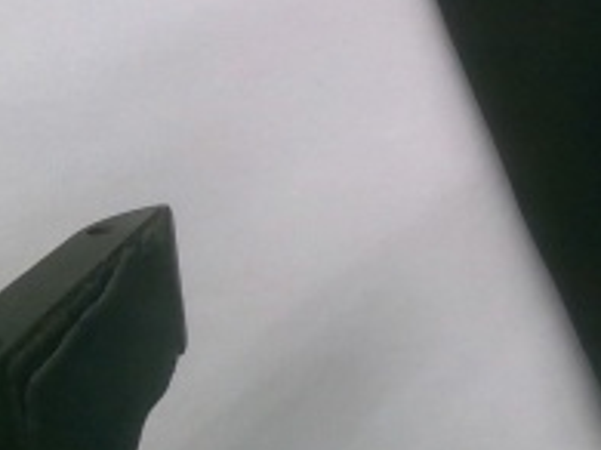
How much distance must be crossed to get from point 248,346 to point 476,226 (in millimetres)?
65

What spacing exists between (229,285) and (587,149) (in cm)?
10.4

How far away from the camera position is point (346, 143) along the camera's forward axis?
181mm

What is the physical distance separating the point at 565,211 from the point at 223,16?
0.369 feet

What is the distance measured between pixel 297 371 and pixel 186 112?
76 millimetres

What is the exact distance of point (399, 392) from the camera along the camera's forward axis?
5.95 inches

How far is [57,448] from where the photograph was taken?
0.071 m

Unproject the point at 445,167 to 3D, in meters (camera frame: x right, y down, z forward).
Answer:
(0.040, -0.016, 0.178)

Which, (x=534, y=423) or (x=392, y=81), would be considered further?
(x=392, y=81)

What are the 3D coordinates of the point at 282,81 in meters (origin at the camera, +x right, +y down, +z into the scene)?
(-0.005, -0.040, 0.189)

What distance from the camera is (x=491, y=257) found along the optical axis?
167 mm

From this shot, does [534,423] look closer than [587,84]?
Yes

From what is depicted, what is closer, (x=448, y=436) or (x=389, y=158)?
(x=448, y=436)

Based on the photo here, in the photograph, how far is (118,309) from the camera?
0.083 meters

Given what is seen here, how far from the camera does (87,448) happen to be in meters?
0.078

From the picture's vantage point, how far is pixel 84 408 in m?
0.077

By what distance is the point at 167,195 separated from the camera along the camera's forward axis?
17.2cm

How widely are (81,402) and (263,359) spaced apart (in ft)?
0.265

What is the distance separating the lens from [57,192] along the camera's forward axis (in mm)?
172

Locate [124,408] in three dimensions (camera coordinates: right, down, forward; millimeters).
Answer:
(-21, 22, 86)

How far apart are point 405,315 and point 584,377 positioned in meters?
0.045
